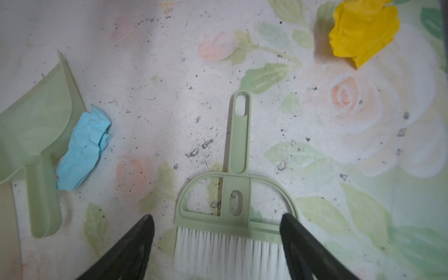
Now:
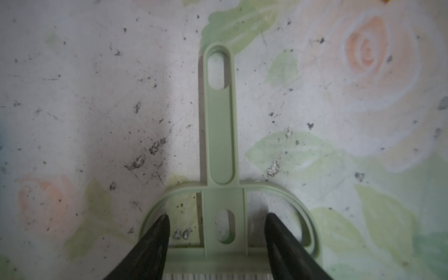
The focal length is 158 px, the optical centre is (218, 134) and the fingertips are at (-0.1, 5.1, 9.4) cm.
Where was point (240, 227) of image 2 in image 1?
[246, 205]
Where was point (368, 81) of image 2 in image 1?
[346, 114]
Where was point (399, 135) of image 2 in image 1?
[371, 151]
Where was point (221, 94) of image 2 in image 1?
[242, 119]
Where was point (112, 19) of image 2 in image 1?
[190, 70]
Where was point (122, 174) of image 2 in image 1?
[183, 159]
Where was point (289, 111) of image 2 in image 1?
[293, 129]
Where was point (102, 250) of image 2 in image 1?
[162, 209]
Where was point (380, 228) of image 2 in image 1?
[361, 217]
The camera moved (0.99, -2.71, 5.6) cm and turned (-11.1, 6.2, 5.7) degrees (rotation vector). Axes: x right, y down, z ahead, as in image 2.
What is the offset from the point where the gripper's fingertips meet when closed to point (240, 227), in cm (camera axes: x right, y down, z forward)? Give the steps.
Match in image 1: (246, 205)
Lens distortion: small
Corrected for the turn = (246, 205) rotated by (11.1, -6.2, -5.7) degrees = (232, 168)
Parallax in y = 168 − 227 = -59 px
Pixels from centre = 168 − 134 = 34 px
Depth = (focal length × move down − pixels from centre × move ahead) / parallax = (158 × (-2.71) − 34 × 5.6) / (-59) = (-428.18 − 190.4) / (-59) = -618.58 / (-59) = 10.5 cm
Right of the camera ≈ 1.5 cm
Down from the camera ≈ 5.8 cm
Offset = (right, down, depth) − fingertips = (1.5, 5.8, 10.5) − (-0.1, 5.1, 9.4) = (1.6, 0.7, 1.1) cm
Between the fingers? maybe
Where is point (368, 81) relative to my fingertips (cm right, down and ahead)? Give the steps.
Match in image 1: (346, 114)
Lens distortion: small
Corrected for the turn = (346, 114) rotated by (11.1, -6.2, -5.7) degrees = (321, 73)
Parallax in x = 321 − 368 = -47 px
Pixels from centre = 321 − 218 = 103 px
Depth = (focal length × move right − pixels from centre × move ahead) / parallax = (158 × 0.99 − 103 × 5.6) / (-47) = (156.42 − 576.8) / (-47) = -420.38 / (-47) = 8.9 cm
Right of the camera ≈ 8.5 cm
Down from the camera ≈ -2.8 cm
Offset = (right, down, depth) − fingertips = (8.5, -2.8, 8.9) − (-0.1, 5.1, 9.4) = (8.6, -7.9, -0.5) cm
Between the fingers? no
